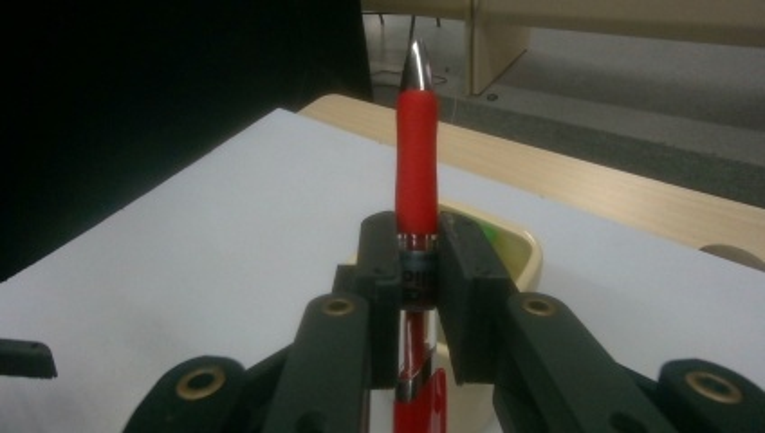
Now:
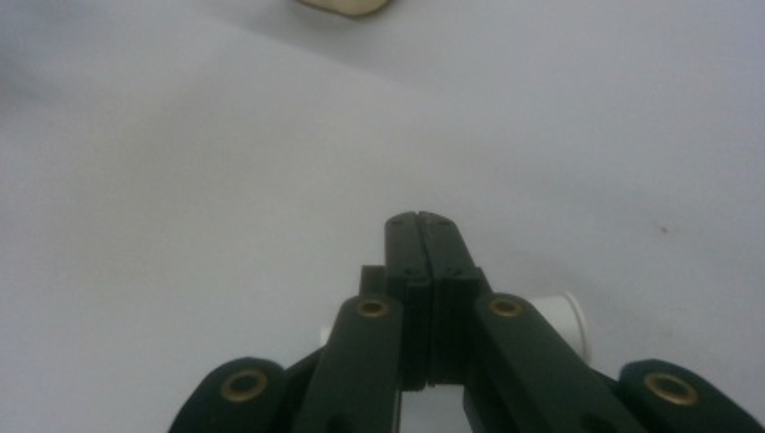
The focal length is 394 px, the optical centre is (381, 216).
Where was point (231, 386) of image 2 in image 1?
on the gripper
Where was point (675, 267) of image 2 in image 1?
out of view
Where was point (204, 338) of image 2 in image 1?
out of view
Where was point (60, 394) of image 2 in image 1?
out of view
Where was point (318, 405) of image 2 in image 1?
on the gripper
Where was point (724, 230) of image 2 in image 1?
out of view
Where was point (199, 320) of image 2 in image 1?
out of view
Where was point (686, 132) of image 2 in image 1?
out of view
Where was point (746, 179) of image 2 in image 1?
out of view
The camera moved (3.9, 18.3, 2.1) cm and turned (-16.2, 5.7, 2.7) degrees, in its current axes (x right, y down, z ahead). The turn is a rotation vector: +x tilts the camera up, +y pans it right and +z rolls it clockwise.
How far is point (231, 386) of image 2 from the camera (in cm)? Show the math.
Same point in image 1: it moves with the camera, so can't triangulate
Estimated depth ≈ 5.5 cm
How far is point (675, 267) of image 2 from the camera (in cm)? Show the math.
Same point in image 1: out of view, so can't triangulate
Estimated depth ≈ 15.9 cm
